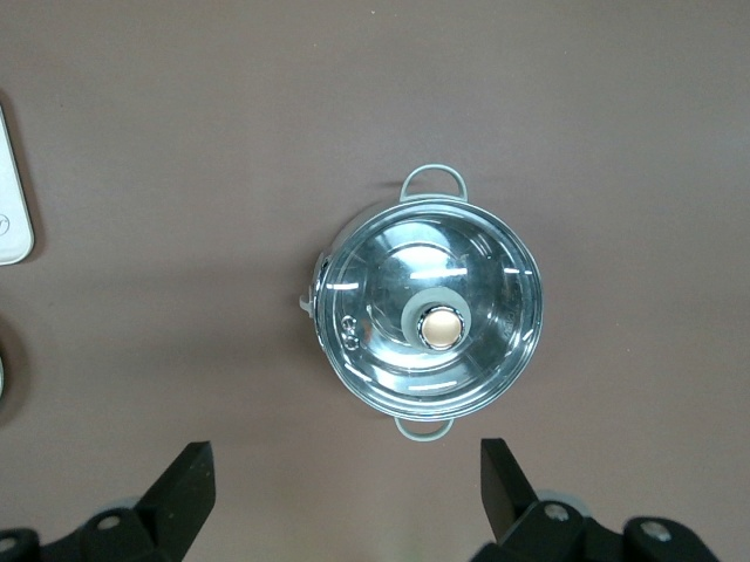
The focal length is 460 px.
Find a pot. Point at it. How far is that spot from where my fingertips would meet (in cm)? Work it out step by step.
Where the fingertips would meet: pixel (348, 447), depth ≈ 16.4 cm
Pot: pixel (423, 303), depth ≈ 44.5 cm
Forward = object depth - fingertip depth = 44.5 - 16.4 = 28.1 cm
Right of the fingertips ≈ 5.5 cm
Down from the fingertips ≈ -3.9 cm
Total distance = √(forward² + right² + down²) = √(28.1² + 5.5² + (-3.9)²) = 28.9 cm
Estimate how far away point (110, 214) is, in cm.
57.0
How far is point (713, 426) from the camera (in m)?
0.672
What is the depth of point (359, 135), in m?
0.573
